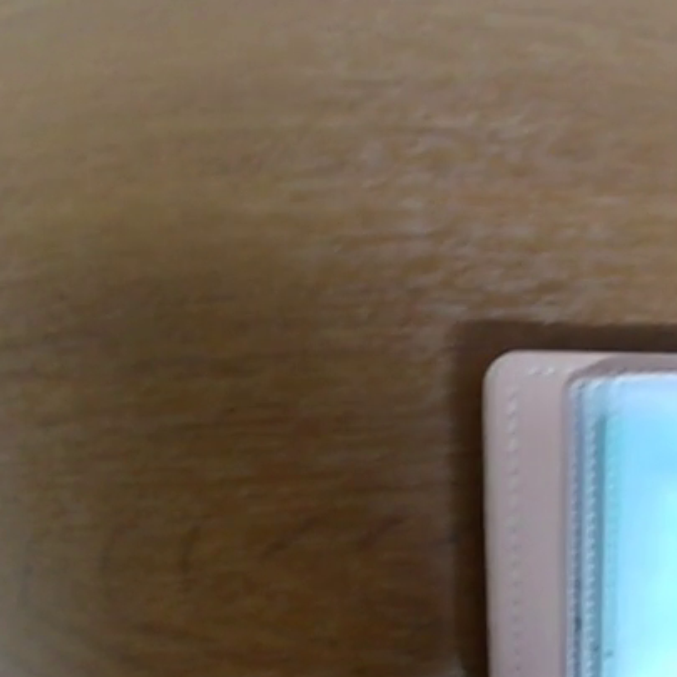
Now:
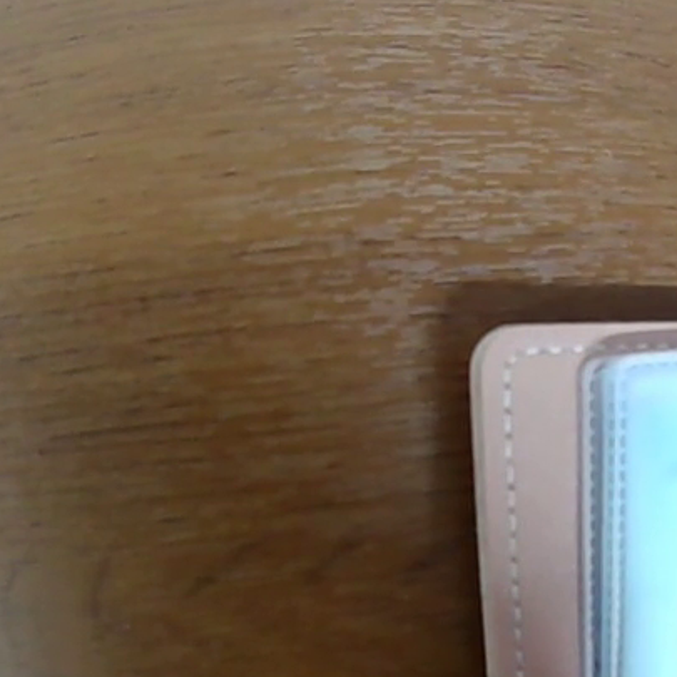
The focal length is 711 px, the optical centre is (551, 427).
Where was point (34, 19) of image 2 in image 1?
[140, 88]
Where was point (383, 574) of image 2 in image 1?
[417, 545]
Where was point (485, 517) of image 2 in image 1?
[498, 501]
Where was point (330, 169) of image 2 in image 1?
[386, 232]
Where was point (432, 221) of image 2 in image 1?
[462, 275]
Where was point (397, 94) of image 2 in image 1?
[436, 175]
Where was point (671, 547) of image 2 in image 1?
[641, 530]
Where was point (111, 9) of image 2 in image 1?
[207, 87]
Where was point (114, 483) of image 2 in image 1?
[209, 466]
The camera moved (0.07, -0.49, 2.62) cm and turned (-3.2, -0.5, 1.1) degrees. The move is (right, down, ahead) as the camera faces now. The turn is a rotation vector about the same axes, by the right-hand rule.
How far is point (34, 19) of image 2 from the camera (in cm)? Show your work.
In image 1: (140, 88)
Lens distortion: too large to triangulate
Depth ≈ 5.6 cm
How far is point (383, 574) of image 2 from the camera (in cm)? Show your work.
In image 1: (417, 545)
Lens distortion: too large to triangulate
Depth ≈ 8.1 cm
